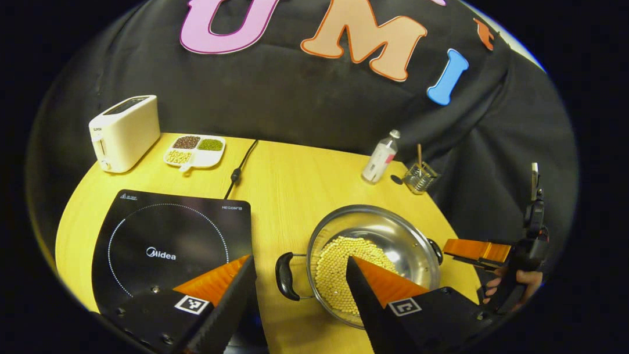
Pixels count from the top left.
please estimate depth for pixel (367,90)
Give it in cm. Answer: about 48.7 centimeters
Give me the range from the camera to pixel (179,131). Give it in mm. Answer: about 469 millimeters
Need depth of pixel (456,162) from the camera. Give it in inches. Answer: about 29.8 inches
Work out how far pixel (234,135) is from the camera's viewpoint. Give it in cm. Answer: about 53.8 centimeters
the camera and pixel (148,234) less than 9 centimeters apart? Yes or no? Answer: no
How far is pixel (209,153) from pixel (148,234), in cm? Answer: about 29.6 centimeters
